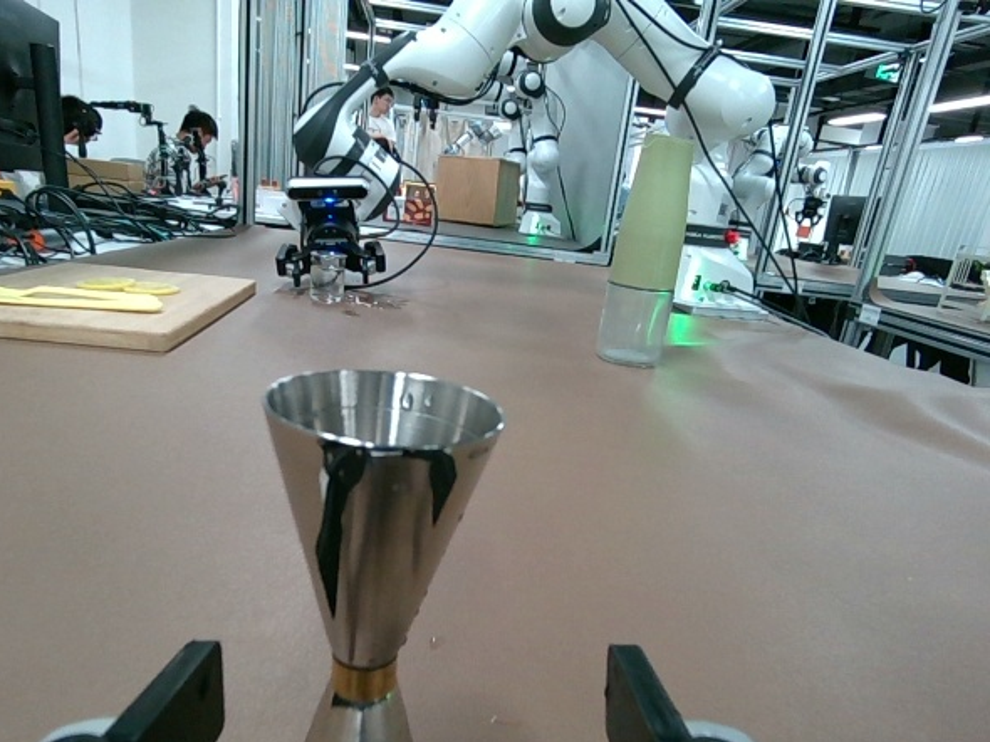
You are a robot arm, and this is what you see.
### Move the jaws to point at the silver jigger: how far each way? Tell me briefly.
Shift it 3 millimetres left and 59 millimetres up.

